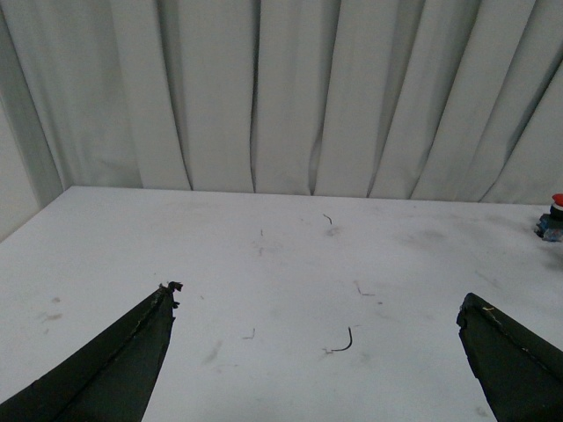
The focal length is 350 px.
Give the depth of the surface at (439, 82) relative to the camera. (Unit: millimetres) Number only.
563
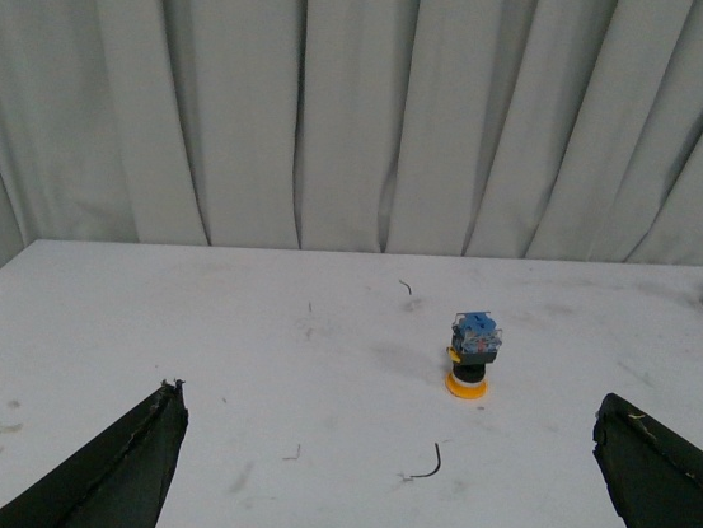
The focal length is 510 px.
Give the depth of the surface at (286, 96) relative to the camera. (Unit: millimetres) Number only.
572
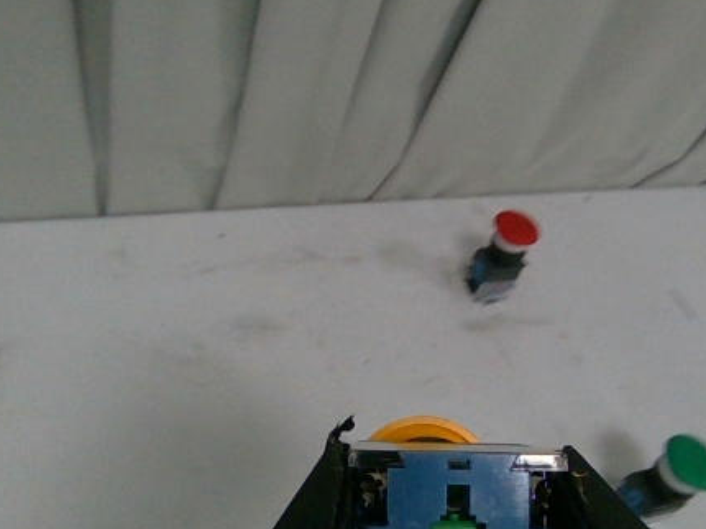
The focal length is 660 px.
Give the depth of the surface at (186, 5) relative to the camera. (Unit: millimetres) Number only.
392
